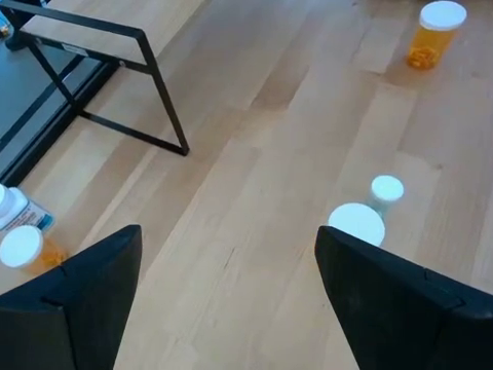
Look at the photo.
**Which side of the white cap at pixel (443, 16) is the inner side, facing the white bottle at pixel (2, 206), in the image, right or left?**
Left.

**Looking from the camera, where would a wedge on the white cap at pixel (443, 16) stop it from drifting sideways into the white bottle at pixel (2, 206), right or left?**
Left.

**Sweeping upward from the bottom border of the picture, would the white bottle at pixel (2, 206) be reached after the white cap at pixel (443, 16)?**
No.

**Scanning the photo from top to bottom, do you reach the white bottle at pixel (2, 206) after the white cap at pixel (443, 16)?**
Yes.

